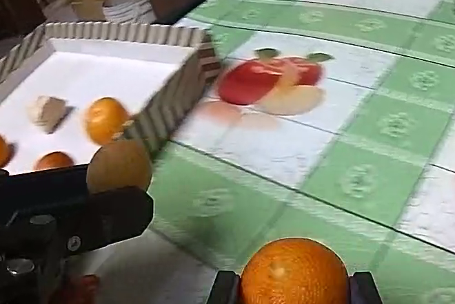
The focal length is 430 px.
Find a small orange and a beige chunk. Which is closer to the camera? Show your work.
Small orange: at (293, 283), depth ≈ 10.5 cm
Beige chunk: at (47, 108), depth ≈ 29.2 cm
Compare the depths: 10.5 < 29.2
Answer: small orange
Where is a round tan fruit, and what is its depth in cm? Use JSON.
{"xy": [120, 164], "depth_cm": 14.9}
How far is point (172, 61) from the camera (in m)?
0.330
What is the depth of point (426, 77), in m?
0.272
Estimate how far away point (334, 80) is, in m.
0.288
